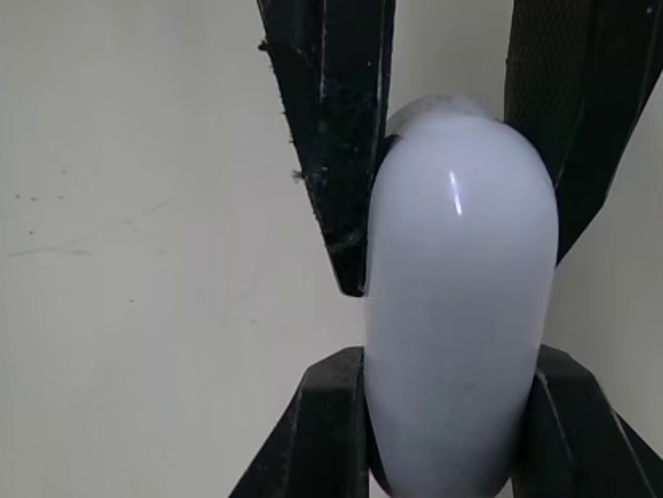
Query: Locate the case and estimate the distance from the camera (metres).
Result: (458, 346), 0.07 meters
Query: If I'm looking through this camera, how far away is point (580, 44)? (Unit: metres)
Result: 0.07
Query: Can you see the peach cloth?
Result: No
